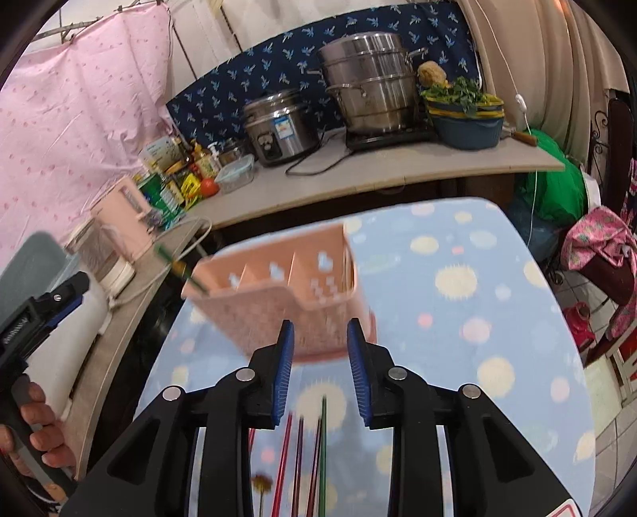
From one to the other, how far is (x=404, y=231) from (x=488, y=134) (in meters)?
0.41

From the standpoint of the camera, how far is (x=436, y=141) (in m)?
0.61

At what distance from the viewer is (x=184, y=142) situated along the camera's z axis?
3.321 feet

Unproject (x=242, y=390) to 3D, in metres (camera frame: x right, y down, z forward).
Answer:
(-0.025, 0.039, 0.069)

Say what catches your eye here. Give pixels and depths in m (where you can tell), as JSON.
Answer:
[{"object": "blue spotted cloth", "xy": [497, 318], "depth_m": 0.241}, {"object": "green stick", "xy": [179, 266]}]

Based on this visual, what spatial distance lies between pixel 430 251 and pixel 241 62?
3.501ft

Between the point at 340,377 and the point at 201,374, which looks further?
the point at 201,374

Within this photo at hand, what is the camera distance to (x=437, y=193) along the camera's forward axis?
2.066 ft

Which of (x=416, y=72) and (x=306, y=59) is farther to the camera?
(x=306, y=59)

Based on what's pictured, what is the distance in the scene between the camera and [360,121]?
633mm

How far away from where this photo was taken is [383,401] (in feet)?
0.23

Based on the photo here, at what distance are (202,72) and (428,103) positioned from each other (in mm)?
1088

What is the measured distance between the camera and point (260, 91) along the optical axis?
0.86 m

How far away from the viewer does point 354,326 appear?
111 millimetres

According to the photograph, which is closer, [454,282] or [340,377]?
[340,377]

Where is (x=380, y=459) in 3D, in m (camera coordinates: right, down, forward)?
(0.059, 0.189, 0.183)

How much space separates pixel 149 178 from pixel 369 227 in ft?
2.49

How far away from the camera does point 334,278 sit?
0.28m
